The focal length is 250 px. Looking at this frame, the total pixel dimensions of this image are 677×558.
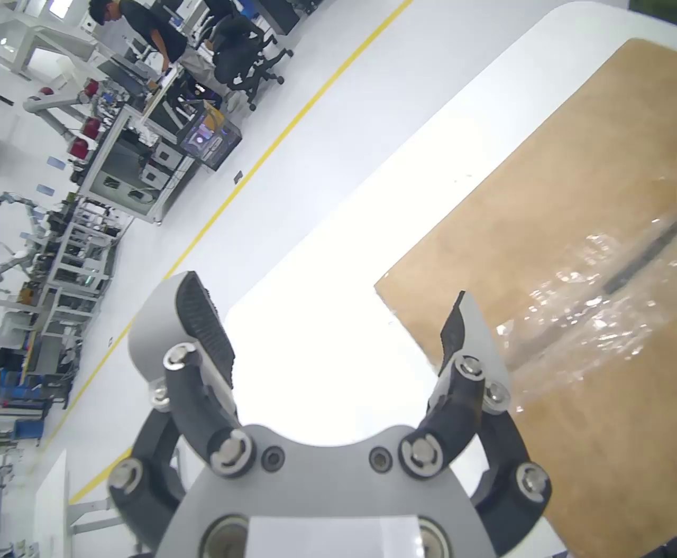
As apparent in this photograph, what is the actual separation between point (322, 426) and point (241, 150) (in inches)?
100.55

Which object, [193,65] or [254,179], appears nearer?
[254,179]

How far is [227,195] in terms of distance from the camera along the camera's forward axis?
7.312 feet

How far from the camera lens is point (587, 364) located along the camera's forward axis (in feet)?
0.47

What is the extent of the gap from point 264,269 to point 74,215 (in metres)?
4.07

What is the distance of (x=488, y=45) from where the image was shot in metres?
1.13

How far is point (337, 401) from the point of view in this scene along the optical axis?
1.359 feet

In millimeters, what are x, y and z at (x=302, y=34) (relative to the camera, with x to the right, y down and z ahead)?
(-267, -2501, 2410)

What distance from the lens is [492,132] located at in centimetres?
38.2

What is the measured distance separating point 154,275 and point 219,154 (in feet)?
4.90

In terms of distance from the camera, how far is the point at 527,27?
103.3 cm

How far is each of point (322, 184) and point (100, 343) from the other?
3780mm

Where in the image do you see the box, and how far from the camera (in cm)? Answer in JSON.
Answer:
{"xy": [556, 237], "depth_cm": 17.4}

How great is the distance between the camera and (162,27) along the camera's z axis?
223.0cm

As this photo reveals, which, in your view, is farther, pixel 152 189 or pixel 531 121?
pixel 152 189

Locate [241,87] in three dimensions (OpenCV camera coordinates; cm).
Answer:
(-85.4, -189.2, 238.3)

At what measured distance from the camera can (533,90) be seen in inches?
14.09

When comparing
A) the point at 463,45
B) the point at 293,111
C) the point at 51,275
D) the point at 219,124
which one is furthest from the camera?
the point at 51,275
